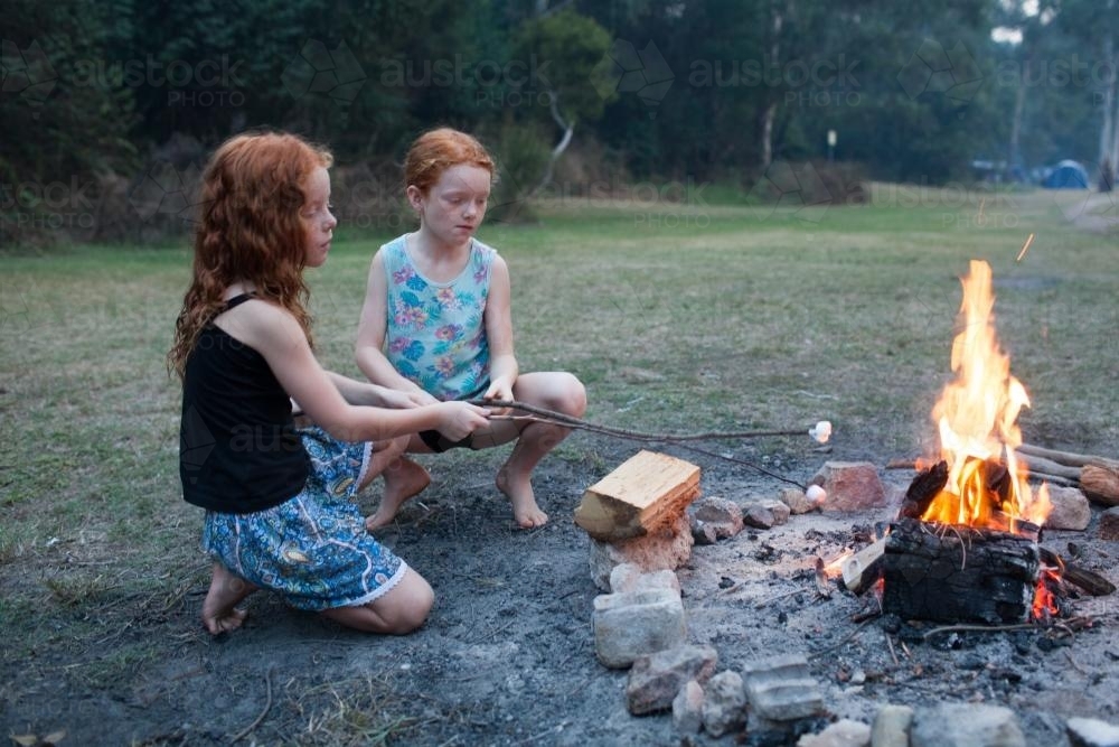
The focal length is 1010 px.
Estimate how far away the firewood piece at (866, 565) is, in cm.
257.8
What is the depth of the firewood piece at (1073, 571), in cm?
256.2
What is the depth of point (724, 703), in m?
2.07
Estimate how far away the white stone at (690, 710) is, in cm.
210.0
